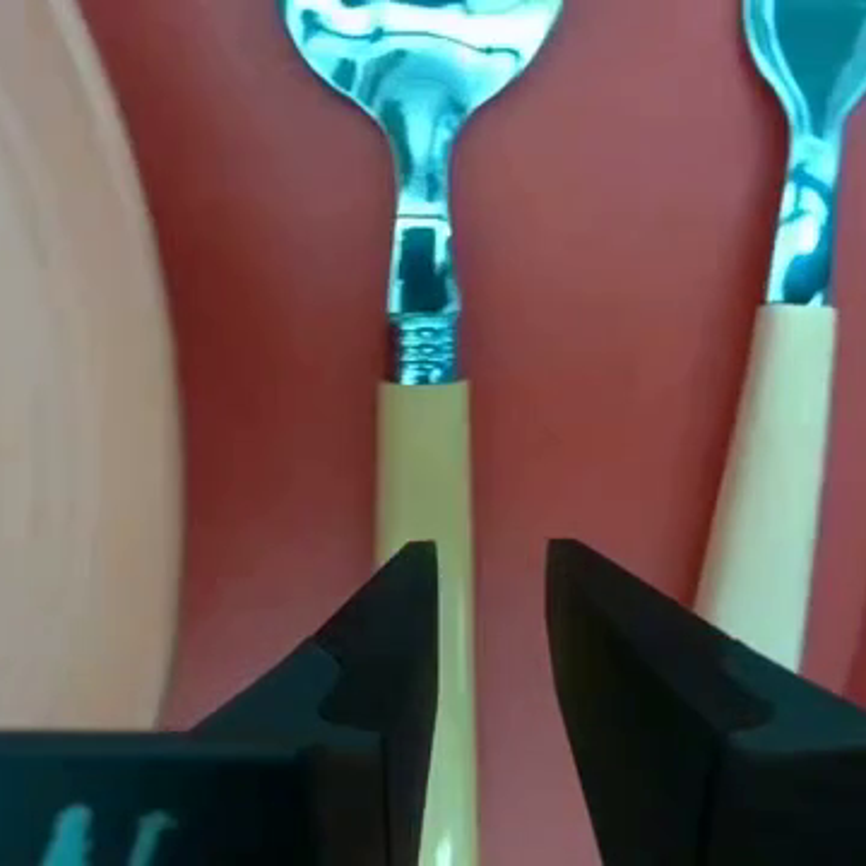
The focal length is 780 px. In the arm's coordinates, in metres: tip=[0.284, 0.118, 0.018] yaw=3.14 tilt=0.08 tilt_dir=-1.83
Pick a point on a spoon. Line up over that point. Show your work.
Spoon: at (414, 287)
Spot straight below the gripper: (476, 513)
Error right in the image ≈ -0.010 m
Error up in the image ≈ 0.037 m
Image right, in the arm's axes = (cos(yaw), sin(yaw)) = (cos(3.14), sin(3.14)) = (-1.000, 0.002)
Image up, in the arm's axes = (-sin(yaw), cos(yaw)) = (-0.002, -1.000)
Move = error right * image right + error up * image up = -0.010 * (-1.000, 0.002) + 0.037 * (-0.002, -1.000) = (0.010, -0.037) m
Goal = tip + move = (0.284, 0.118) + (0.010, -0.037) = (0.294, 0.081) m
Length of the move = sqrt(0.010^2 + (-0.037)^2) = 0.038 m
Already lined up (within 0.02 m)? 0.038 >= 0.02, so no
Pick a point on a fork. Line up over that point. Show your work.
Fork: at (795, 287)
Spot straight below the gripper: (476, 513)
Error right in the image ≈ 0.048 m
Error up in the image ≈ 0.037 m
Image right, in the arm's axes = (cos(yaw), sin(yaw)) = (cos(3.14), sin(3.14)) = (-1.000, 0.002)
Image up, in the arm's axes = (-sin(yaw), cos(yaw)) = (-0.002, -1.000)
Move = error right * image right + error up * image up = 0.048 * (-1.000, 0.002) + 0.037 * (-0.002, -1.000) = (-0.048, -0.037) m
Goal = tip + move = (0.284, 0.118) + (-0.048, -0.037) = (0.236, 0.081) m
Length of the move = sqrt((-0.048)^2 + (-0.037)^2) = 0.061 m
Already lined up (within 0.02 m)? 0.061 >= 0.02, so no
